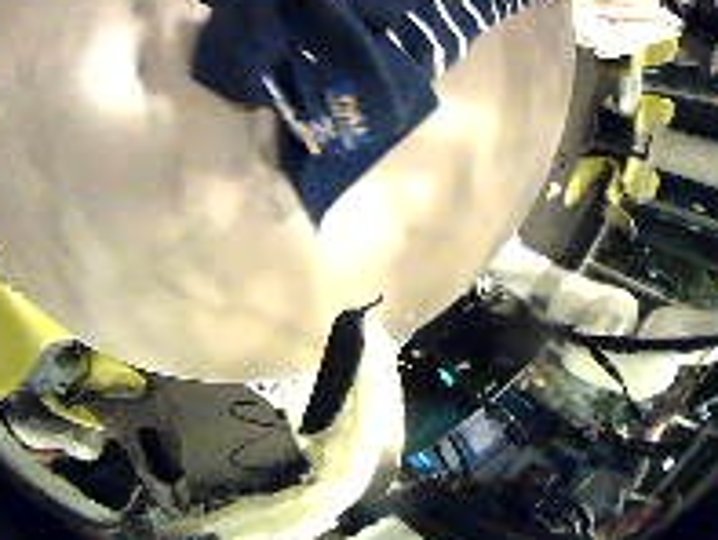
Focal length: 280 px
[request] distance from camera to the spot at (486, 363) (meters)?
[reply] 0.561 meters.
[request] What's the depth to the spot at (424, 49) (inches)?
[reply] 6.1 inches.
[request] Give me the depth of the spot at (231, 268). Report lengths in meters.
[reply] 0.247 meters.
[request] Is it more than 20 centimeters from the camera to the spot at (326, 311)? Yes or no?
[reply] Yes.
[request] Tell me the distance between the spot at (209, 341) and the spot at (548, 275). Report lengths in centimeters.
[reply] 53.5 centimeters.
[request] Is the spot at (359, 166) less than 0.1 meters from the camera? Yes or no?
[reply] No.
